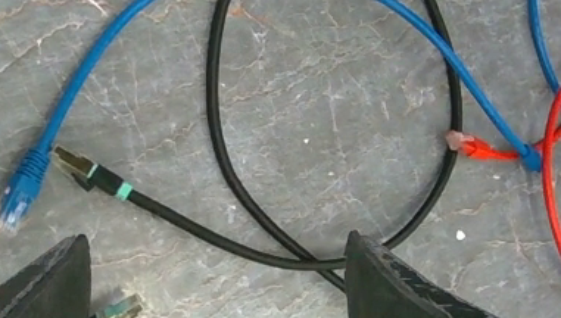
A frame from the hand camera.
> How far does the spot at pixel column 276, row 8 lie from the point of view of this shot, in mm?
390
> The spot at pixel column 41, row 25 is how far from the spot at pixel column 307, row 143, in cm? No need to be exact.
17
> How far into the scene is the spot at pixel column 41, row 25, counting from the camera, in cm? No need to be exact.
32
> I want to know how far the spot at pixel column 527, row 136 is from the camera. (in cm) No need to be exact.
49
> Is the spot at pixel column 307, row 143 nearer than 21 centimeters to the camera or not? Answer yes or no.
No
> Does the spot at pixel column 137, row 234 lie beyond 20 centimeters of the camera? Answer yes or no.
Yes
